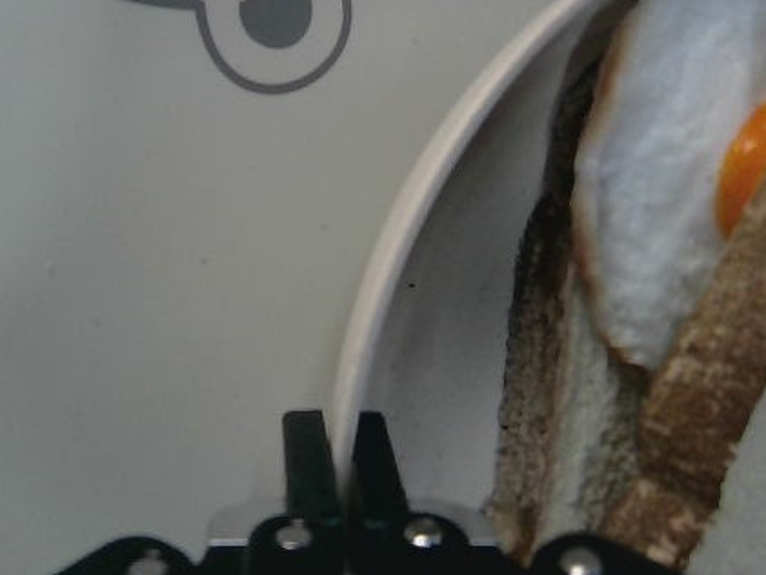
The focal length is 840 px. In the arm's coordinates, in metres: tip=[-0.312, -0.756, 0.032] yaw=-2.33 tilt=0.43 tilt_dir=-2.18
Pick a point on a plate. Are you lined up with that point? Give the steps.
Plate: pixel (415, 273)
Where the gripper would land: (265, 418)
Gap right in the image ≈ 0.024 m
Gap up in the image ≈ 0.035 m
Image right, in the arm's axes = (cos(yaw), sin(yaw)) = (cos(-2.33), sin(-2.33)) = (-0.688, -0.725)
Image up, in the arm's axes = (-sin(yaw), cos(yaw)) = (0.725, -0.688)
Move = gap right · image right + gap up · image up = 0.024 · (-0.688, -0.725) + 0.035 · (0.725, -0.688) = (0.009, -0.041) m
Goal = tip + move = (-0.312, -0.756) + (0.009, -0.041) = (-0.303, -0.797) m
Length of the move = √(0.009² + (-0.041)²) = 0.042 m
Lined up (within 0.02 m)? 0.042 ≥ 0.02, so no
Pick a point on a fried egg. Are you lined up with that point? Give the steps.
Fried egg: pixel (679, 144)
Where the gripper would land: (265, 418)
Gap right in the image ≈ 0.067 m
Gap up in the image ≈ 0.060 m
Image right, in the arm's axes = (cos(yaw), sin(yaw)) = (cos(-2.33), sin(-2.33)) = (-0.688, -0.725)
Image up, in the arm's axes = (-sin(yaw), cos(yaw)) = (0.725, -0.688)
Move = gap right · image right + gap up · image up = 0.067 · (-0.688, -0.725) + 0.060 · (0.725, -0.688) = (-0.003, -0.090) m
Goal = tip + move = (-0.312, -0.756) + (-0.003, -0.090) = (-0.315, -0.846) m
Length of the move = √((-0.003)² + (-0.090)²) = 0.090 m
Lined up (within 0.02 m)? 0.090 ≥ 0.02, so no
